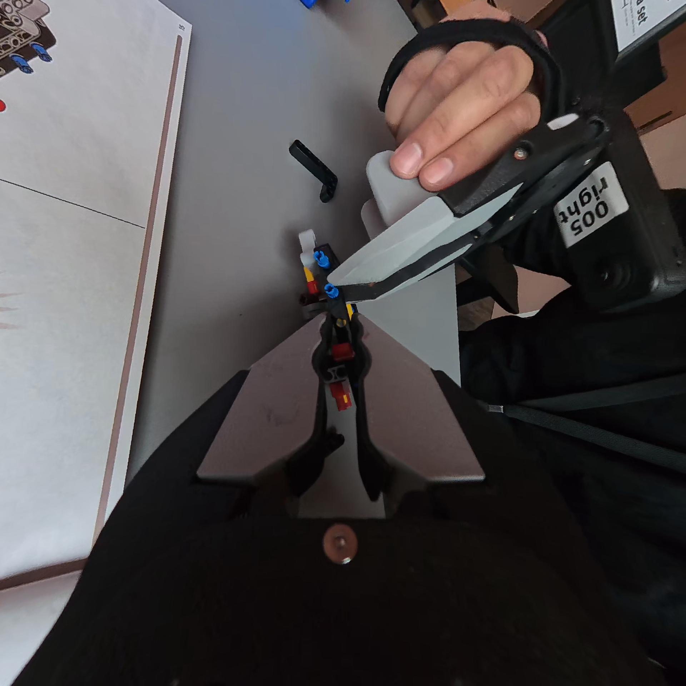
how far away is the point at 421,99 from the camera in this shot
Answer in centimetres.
about 15.5 centimetres
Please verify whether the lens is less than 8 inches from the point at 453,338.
no
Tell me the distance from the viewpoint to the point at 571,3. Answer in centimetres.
about 49.7 centimetres
